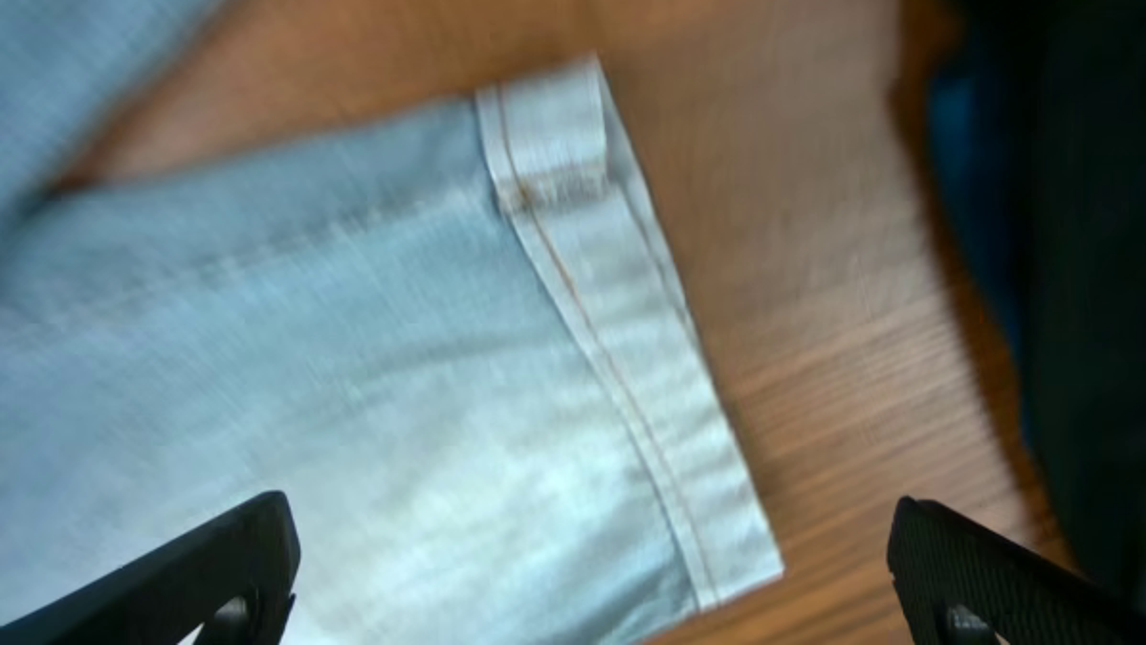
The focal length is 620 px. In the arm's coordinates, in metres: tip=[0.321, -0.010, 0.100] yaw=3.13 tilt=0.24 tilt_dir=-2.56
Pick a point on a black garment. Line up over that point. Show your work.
Black garment: pixel (1099, 23)
Where the gripper would land: (540, 307)
Gap right in the image ≈ 0.150 m
Gap up in the image ≈ 0.085 m
Image right, in the arm's axes = (cos(yaw), sin(yaw)) = (cos(3.13), sin(3.13)) = (-1.000, 0.012)
Image up, in the arm's axes = (-sin(yaw), cos(yaw)) = (-0.012, -1.000)
Move = gap right * image right + gap up * image up = 0.150 * (-1.000, 0.012) + 0.085 * (-0.012, -1.000) = (-0.151, -0.083) m
Goal = tip + move = (0.321, -0.010) + (-0.151, -0.083) = (0.170, -0.093) m
Length of the move = sqrt((-0.151)^2 + (-0.083)^2) = 0.172 m
Already lined up (within 0.02 m)? 0.172 >= 0.02, so no
